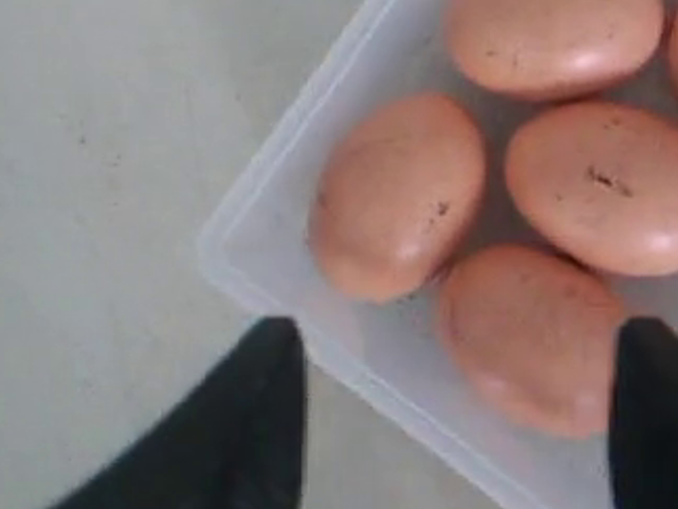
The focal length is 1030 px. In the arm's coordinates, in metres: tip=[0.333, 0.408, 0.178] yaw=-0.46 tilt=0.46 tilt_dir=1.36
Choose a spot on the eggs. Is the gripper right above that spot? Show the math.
Eggs: pixel (618, 187)
Spot straight below the gripper: (522, 294)
Gap right in the picture ≈ 0.023 m
Gap up in the picture ≈ 0.026 m
Picture right, in the arm's axes = (cos(yaw), sin(yaw)) = (cos(-0.46), sin(-0.46)) = (0.896, -0.444)
Picture up, in the arm's axes = (-sin(yaw), cos(yaw)) = (0.444, 0.896)
Move = gap right * picture right + gap up * picture up = 0.023 * (0.896, -0.444) + 0.026 * (0.444, 0.896) = (0.032, 0.013) m
Target = tip + move = (0.333, 0.408) + (0.032, 0.013) = (0.365, 0.421) m
Distance to move = sqrt(0.032^2 + 0.013^2) = 0.035 m
Lined up (within 0.02 m)? 0.035 >= 0.02, so no
